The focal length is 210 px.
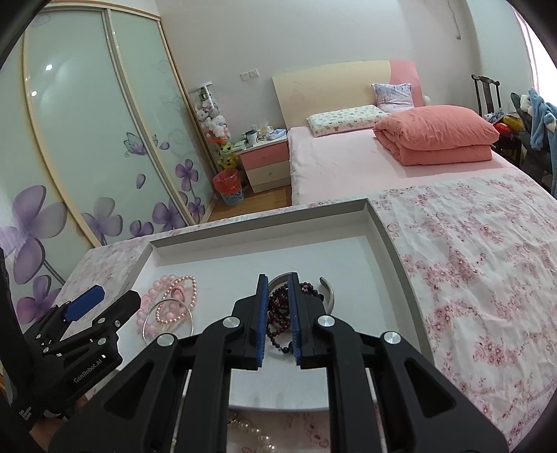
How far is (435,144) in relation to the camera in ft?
2.52

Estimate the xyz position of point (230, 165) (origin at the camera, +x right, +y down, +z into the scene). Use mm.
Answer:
(-460, -591, 2005)

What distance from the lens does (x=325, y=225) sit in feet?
0.83

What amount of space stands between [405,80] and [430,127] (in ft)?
4.21

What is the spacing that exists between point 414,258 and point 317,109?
76.90 inches

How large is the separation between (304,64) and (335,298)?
6.928 ft

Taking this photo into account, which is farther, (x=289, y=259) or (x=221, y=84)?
(x=221, y=84)

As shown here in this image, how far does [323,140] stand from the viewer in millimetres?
1440

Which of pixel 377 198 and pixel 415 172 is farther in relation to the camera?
pixel 415 172

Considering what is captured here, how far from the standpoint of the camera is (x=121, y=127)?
1.00m

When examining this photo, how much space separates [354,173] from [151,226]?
125.5 centimetres

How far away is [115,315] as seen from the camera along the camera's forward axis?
0.12m

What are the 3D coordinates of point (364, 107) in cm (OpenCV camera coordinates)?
(78.0, -107.7, 162.2)

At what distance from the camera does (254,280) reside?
228mm

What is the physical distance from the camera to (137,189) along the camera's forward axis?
1.14 metres

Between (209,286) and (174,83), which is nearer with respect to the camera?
(209,286)

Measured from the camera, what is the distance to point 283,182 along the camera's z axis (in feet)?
6.44

